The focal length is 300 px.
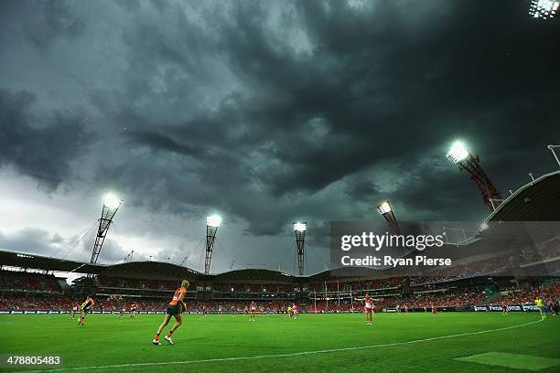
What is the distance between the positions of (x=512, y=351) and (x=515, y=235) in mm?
54103

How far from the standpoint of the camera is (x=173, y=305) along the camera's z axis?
10.5 metres

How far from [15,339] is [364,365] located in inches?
623

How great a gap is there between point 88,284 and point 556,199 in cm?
9672

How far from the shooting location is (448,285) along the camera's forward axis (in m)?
68.8

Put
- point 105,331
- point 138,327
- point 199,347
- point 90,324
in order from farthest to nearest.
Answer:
point 90,324
point 138,327
point 105,331
point 199,347

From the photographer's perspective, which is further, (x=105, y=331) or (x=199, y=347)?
(x=105, y=331)

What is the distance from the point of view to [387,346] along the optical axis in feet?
31.7

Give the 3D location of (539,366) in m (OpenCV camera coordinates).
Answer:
(5.13, 3.56, 6.03)

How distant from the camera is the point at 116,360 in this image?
300 inches

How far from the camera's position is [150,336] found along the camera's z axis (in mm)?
14297

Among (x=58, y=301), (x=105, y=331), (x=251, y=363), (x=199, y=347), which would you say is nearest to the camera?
(x=251, y=363)

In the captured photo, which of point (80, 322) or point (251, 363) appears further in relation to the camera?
point (80, 322)

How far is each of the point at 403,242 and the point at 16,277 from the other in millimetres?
89274

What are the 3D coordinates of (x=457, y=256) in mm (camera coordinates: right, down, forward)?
(40067, 15840, 68938)

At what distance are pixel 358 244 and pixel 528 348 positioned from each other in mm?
59302

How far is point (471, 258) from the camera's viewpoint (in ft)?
218

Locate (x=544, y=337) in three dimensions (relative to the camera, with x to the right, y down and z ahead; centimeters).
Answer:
(939, 537, 1080)

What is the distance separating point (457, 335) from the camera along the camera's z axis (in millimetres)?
12758

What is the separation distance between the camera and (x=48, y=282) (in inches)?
2840

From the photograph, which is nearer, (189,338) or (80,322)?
(189,338)

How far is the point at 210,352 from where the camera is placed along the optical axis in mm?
8906

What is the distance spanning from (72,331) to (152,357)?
46.5ft
